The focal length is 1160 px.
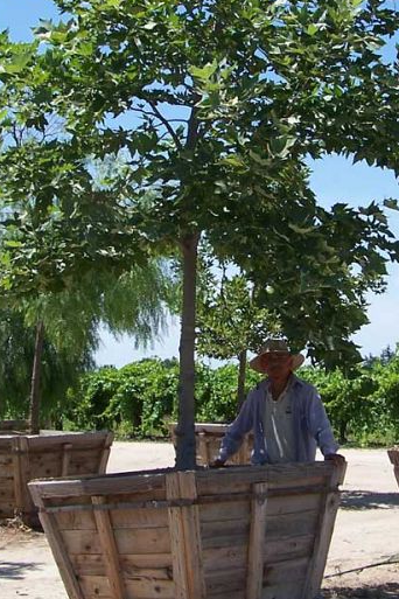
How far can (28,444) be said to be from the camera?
13.3 metres

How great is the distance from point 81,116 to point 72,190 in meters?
0.51

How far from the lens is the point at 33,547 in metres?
12.3

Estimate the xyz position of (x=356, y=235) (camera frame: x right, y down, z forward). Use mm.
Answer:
(1044, -426, 7691)

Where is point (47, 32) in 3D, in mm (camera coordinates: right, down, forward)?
(-999, -1749, 7562)

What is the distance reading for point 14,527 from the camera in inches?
533

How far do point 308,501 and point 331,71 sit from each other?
110 inches

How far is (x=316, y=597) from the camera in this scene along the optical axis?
7927 millimetres

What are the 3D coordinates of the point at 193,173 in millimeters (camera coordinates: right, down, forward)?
(-41, -802, 7376)

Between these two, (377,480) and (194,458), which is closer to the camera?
(194,458)

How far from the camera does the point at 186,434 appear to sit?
839 cm

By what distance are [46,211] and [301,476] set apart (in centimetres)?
256

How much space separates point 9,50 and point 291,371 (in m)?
3.04

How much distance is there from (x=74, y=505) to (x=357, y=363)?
2.15m

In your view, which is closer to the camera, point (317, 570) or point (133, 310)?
point (317, 570)

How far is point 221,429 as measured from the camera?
665 inches

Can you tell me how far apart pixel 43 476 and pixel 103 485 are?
6.29 m

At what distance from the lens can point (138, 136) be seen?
24.9 feet

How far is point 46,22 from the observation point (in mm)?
7635

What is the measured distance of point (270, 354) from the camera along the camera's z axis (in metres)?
8.42

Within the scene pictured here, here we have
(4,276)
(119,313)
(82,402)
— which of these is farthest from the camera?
(82,402)

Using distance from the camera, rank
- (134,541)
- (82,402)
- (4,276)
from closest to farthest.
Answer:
(134,541), (4,276), (82,402)

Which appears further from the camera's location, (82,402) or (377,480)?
(82,402)
